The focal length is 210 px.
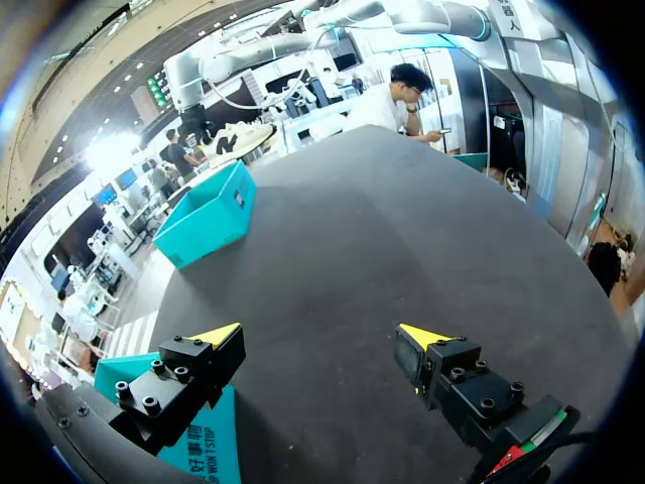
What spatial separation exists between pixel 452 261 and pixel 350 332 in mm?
192

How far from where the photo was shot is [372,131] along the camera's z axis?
89.0cm

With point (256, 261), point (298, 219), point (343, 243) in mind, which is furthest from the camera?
point (298, 219)

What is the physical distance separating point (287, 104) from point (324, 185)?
3368 mm

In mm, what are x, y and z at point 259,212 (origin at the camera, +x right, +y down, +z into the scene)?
(-193, -110, 651)

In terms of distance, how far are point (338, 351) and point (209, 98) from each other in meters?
7.092

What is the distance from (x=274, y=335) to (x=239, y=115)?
6.418 metres

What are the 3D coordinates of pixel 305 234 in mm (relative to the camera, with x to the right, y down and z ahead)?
(-33, -28, 477)

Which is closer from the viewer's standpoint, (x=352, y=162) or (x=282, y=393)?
(x=282, y=393)

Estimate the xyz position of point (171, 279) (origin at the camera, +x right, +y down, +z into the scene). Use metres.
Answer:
(-0.490, 0.108, 0.574)

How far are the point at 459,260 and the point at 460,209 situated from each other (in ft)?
0.446

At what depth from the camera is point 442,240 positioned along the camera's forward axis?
1.072 feet

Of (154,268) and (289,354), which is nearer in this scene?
(289,354)

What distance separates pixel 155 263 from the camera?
2875 mm

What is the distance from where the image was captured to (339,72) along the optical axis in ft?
13.834

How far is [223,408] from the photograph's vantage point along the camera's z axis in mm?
212

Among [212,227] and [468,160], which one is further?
[468,160]

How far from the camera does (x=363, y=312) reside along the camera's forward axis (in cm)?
29.4

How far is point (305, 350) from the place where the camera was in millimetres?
280

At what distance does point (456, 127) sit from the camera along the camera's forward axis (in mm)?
1514

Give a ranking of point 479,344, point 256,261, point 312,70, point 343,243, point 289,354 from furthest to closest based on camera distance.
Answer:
1. point 312,70
2. point 256,261
3. point 343,243
4. point 289,354
5. point 479,344

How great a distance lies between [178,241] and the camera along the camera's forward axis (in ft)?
1.758

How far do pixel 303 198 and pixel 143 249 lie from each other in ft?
18.017
